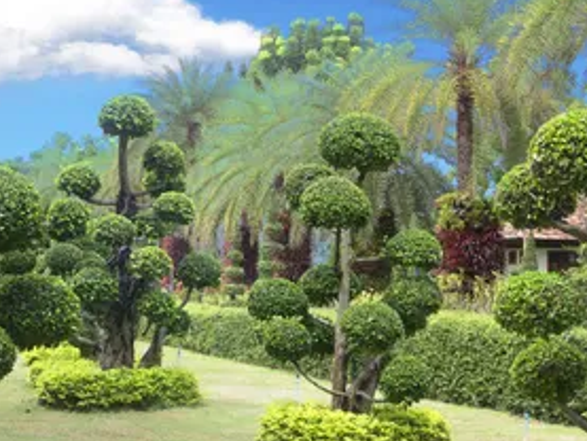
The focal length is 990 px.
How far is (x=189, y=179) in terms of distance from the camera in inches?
1251

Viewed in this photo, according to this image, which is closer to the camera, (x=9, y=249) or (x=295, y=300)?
(x=9, y=249)

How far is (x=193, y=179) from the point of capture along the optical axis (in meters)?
31.6

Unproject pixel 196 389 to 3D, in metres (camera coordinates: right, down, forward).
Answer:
(-1.58, 2.71, 15.96)

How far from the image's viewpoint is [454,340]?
1677cm

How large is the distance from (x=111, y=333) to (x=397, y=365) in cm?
650

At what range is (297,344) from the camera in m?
11.2

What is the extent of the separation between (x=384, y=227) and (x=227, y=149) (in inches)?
245

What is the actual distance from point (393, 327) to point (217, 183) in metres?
17.5

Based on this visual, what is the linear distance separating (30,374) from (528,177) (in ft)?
41.9

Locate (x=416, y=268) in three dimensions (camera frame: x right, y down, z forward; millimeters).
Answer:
(1404, 547, 11546)

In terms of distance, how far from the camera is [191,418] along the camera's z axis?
14250mm

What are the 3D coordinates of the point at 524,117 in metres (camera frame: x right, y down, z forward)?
(4.95, -2.21, 21.71)

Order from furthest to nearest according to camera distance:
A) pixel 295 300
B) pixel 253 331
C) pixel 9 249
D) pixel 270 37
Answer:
pixel 270 37, pixel 253 331, pixel 295 300, pixel 9 249

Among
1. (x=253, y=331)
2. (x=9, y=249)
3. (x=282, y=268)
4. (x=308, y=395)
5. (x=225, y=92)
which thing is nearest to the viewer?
(x=9, y=249)

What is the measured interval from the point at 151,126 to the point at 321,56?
123ft

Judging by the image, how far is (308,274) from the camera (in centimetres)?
1203

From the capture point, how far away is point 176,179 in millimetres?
16075

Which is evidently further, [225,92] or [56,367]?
[225,92]

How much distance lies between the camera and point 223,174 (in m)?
27.5

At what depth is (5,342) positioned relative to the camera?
23.1 feet

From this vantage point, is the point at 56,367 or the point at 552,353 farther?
the point at 56,367

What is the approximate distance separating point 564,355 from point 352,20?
165 feet
